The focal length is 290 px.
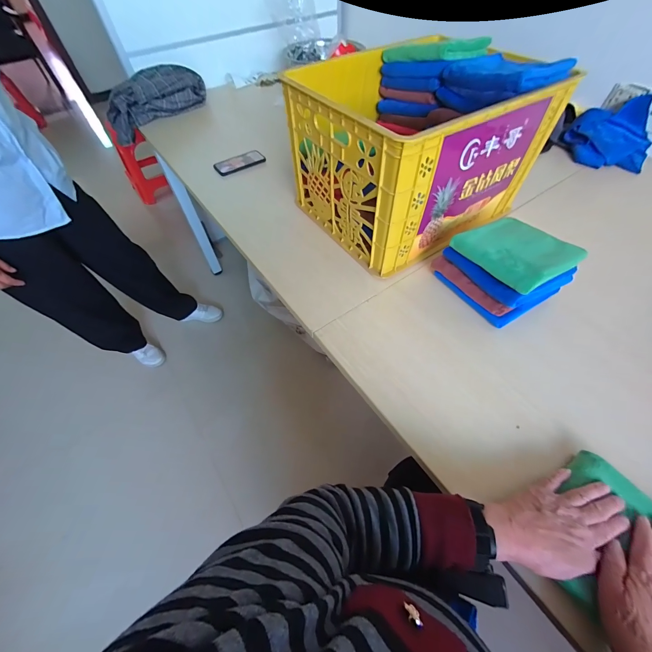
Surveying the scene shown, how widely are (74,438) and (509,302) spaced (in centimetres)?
202.5

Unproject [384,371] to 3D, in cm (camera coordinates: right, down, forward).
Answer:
(10.3, 8.0, 51.4)

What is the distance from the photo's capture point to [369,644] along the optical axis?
0.572 feet

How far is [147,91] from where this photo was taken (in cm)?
116.6

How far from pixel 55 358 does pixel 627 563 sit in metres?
2.174

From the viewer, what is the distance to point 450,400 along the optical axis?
0.486 metres

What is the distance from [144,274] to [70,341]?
2.390 feet

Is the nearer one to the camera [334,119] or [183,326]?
[334,119]

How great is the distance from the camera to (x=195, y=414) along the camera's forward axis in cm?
172.5

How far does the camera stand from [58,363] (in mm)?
1565

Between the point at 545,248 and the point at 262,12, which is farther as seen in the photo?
the point at 262,12

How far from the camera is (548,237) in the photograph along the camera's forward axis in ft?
1.825

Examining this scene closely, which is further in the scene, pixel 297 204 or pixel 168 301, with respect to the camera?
pixel 168 301

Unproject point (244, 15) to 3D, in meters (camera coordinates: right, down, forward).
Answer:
(-0.383, -1.468, 1.388)

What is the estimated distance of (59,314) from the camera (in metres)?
0.984

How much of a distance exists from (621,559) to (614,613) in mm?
57

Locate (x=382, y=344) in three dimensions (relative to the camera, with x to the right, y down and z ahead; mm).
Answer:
(104, 34, 540)

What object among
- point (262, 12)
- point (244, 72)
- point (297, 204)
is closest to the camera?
point (297, 204)

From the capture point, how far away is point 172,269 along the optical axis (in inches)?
72.09

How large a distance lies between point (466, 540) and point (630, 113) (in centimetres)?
143.4

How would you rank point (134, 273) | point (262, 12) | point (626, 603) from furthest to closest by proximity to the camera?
point (262, 12) > point (134, 273) > point (626, 603)

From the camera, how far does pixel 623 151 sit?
3.097ft

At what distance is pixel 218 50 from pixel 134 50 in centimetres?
38.0
